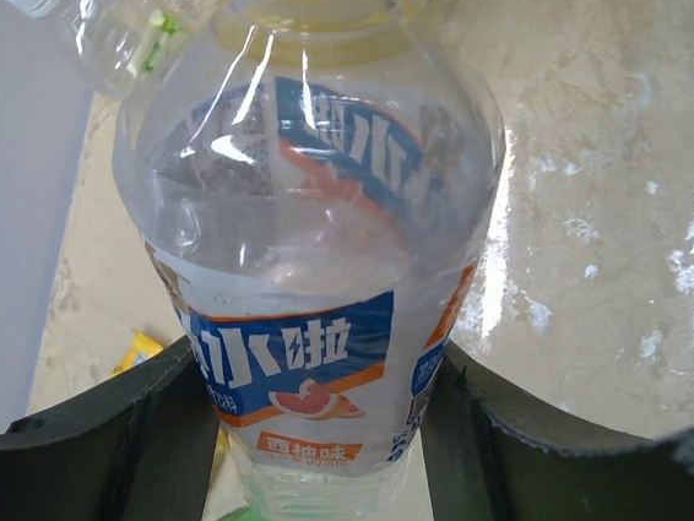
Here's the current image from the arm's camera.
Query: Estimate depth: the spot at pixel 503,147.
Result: 376 mm
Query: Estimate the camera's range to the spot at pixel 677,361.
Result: 304 mm
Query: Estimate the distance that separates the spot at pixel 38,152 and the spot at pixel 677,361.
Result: 676 mm
